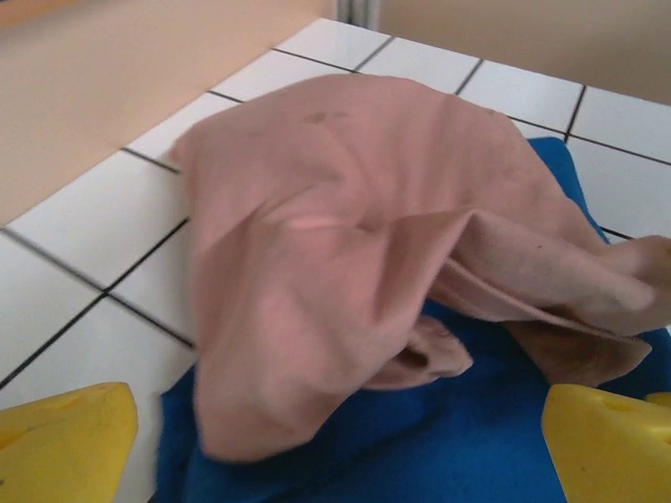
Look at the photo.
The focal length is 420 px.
If I want the fingers aimed exactly at the blue t-shirt at (x=472, y=440), how do I shift them without going forward in centimeters?
Right: 5.4 cm, down: 6.8 cm
Along the gripper's forward direction, how far do the fingertips have left to the blue t-shirt at (x=472, y=440) in centimeters?
About 4.6 cm
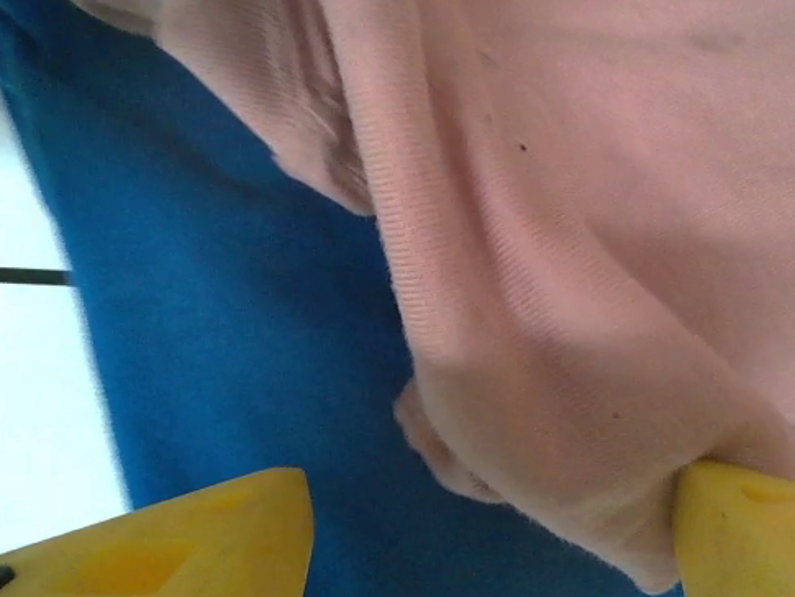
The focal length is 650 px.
If I want the fingers aimed exactly at the pink t-shirt at (x=641, y=107), how do I shift them without going forward in centimeters?
Right: 3.1 cm, up: 4.2 cm
Along the gripper's forward direction, how far do the fingertips have left to the pink t-shirt at (x=641, y=107) in centimeters?
About 6.2 cm
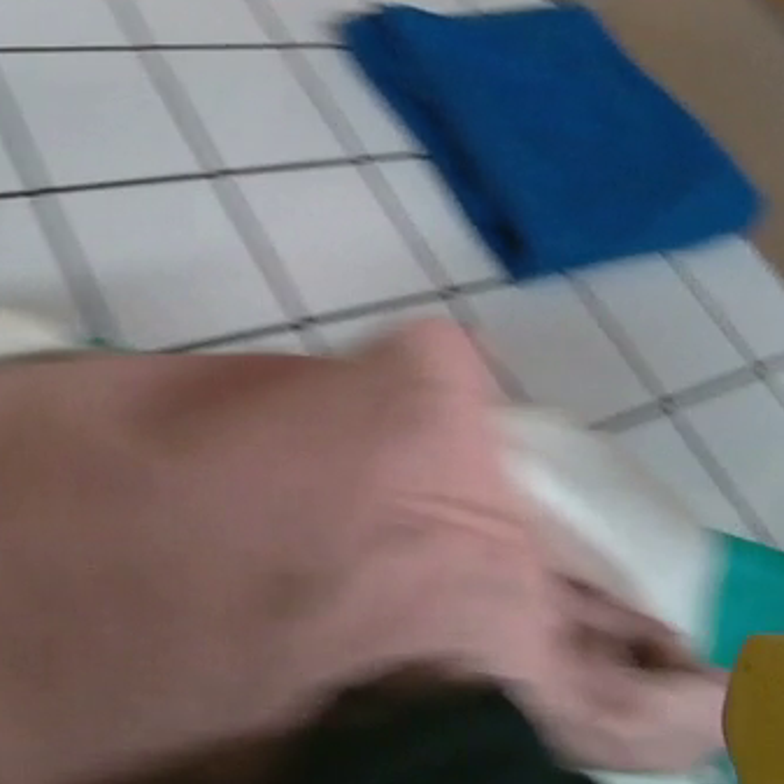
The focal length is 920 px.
Along the gripper's forward direction, how far do the fingertips have left to the pink t-shirt at (x=217, y=568) in centimeters?
About 7.5 cm
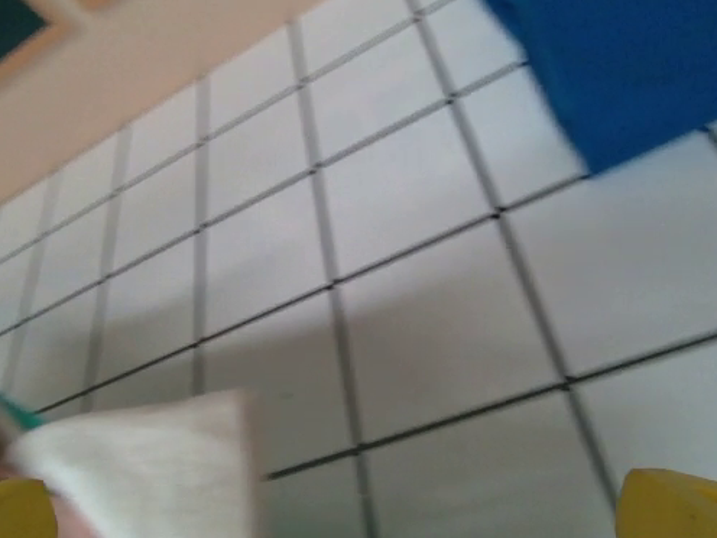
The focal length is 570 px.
Along the gripper's forward direction, how far do the fingertips have left to the folded blue t-shirt at (x=639, y=29) in centimeters?
About 23.8 cm
